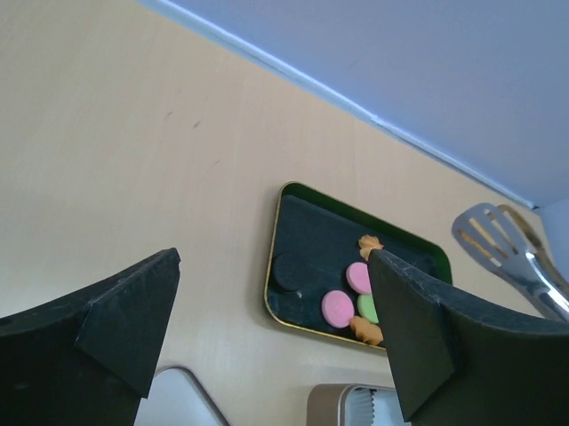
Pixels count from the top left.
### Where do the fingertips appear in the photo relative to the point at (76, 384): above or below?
above

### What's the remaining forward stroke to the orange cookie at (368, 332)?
0.068 m

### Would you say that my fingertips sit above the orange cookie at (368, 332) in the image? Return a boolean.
true

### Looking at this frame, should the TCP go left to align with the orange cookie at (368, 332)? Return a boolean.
false

